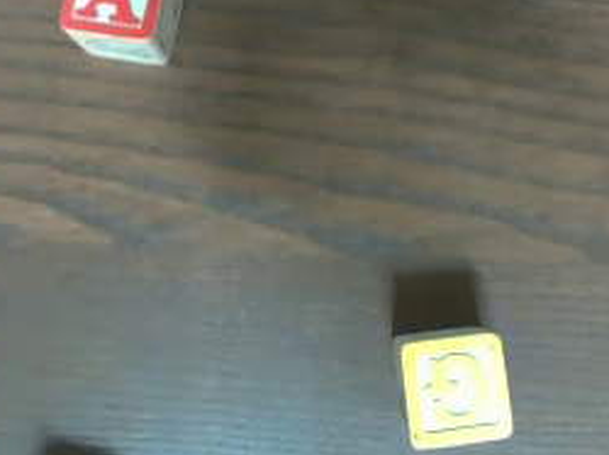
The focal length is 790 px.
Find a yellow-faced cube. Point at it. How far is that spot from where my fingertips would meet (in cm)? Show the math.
Where the fingertips would meet: at (355, 397), depth ≈ 9.5 cm
Yellow-faced cube: at (447, 361), depth ≈ 23.3 cm
Ahead = object depth - fingertip depth = 23.3 - 9.5 = 13.8 cm
Right of the fingertips ≈ 2.6 cm
Down from the fingertips ≈ 3.8 cm
Straight-line distance = √(ahead² + right² + down²) = √(13.8² + 2.6² + 3.8²) = 14.5 cm
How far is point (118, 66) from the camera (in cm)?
27.6
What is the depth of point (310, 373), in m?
0.26
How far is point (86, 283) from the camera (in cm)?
26.1
